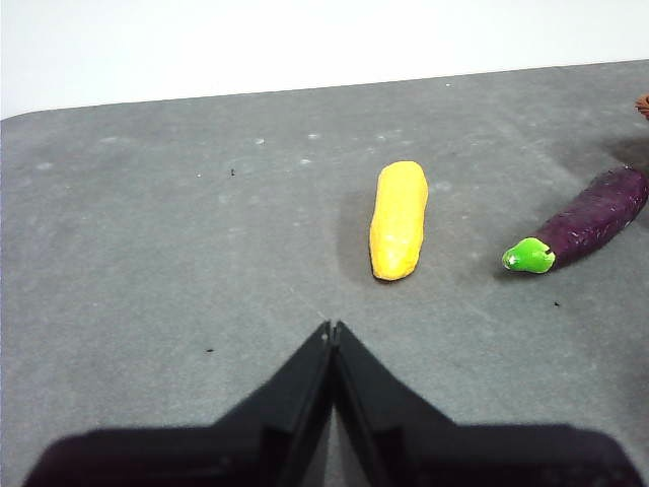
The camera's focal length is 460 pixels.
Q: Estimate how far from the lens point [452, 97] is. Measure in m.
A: Around 0.637 m.
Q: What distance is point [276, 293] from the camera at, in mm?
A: Around 313 mm.
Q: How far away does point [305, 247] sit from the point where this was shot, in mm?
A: Around 359 mm.
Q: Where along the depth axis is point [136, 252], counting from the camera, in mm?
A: Around 361 mm.
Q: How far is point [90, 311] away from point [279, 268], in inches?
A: Around 5.0 in.
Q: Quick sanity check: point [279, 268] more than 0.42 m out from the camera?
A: No.
